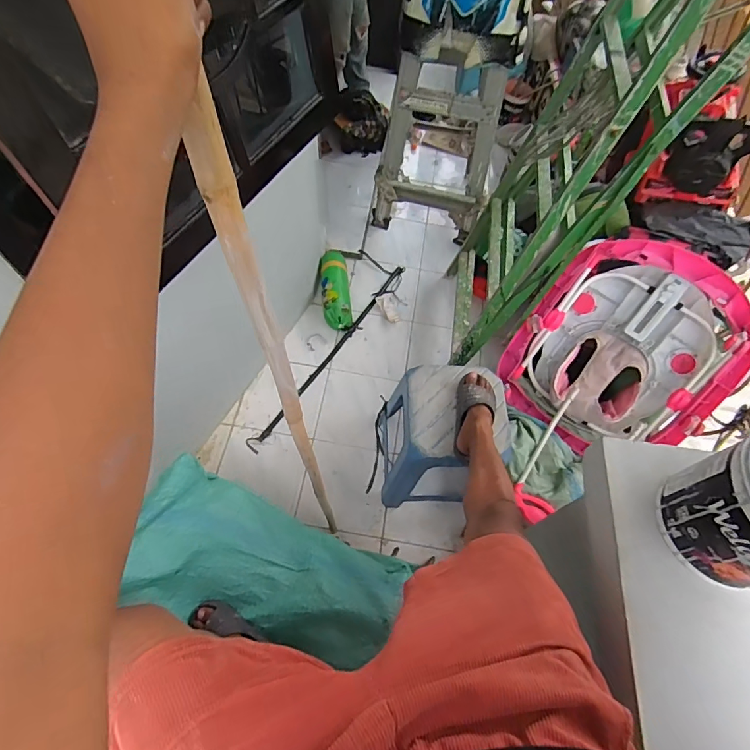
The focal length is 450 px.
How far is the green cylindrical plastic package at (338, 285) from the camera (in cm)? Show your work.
Edges: (331, 249), (339, 331)
True size ≈ 35.2 cm
Apparent size = sqrt((339 - 331)^2 + (331 - 249)^2) = 82 px
Distance = focal length * true size / apparent size = 450 * 35.2 / 82 = 193.2 cm
